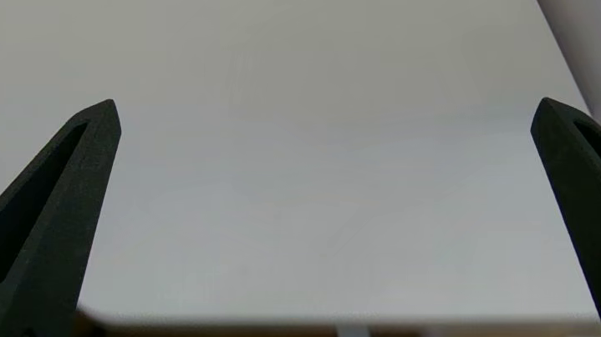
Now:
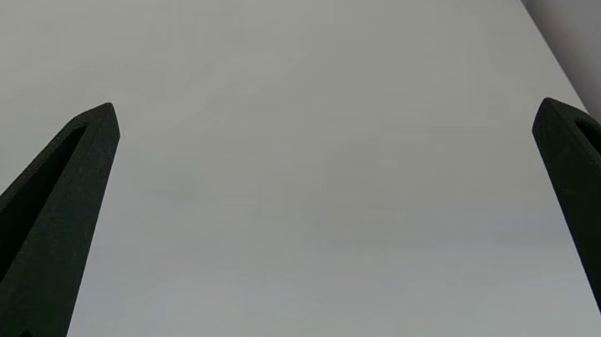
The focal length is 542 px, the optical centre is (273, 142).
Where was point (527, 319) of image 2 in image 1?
[464, 189]
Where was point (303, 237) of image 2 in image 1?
[280, 133]
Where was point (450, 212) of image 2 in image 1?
[406, 105]
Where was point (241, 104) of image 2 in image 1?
[221, 17]
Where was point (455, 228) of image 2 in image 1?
[409, 119]
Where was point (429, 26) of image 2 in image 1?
out of view
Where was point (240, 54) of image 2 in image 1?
out of view
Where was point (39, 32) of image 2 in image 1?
out of view
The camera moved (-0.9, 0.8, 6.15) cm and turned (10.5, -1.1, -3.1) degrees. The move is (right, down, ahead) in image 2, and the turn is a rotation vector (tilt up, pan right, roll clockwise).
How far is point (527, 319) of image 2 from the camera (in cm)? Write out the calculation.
In image 1: (464, 189)
Lens distortion: small
Corrected for the turn = (464, 189) rotated by (-10.5, 1.1, 3.1) degrees = (477, 304)
Shift in x = 477 - 527 = -50 px
Pixels from centre = 477 - 273 = 204 px
Depth = (focal length * move right - pixels from centre * move ahead) / shift = (542 * (-0.9) - 204 * 6.15) / (-50) = (-487.8 - 1254.6) / (-50) = -1742.4 / (-50) = 34.8 cm
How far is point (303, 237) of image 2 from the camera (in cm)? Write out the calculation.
In image 1: (280, 133)
Lens distortion: small
Corrected for the turn = (280, 133) rotated by (-10.5, 1.1, 3.1) degrees = (288, 234)
Shift in x = 288 - 303 = -15 px
Pixels from centre = 288 - 273 = 15 px
Depth = (focal length * move right - pixels from centre * move ahead) / shift = (542 * (-0.9) - 15 * 6.15) / (-15) = (-487.8 - 92.25) / (-15) = -580.05 / (-15) = 38.7 cm
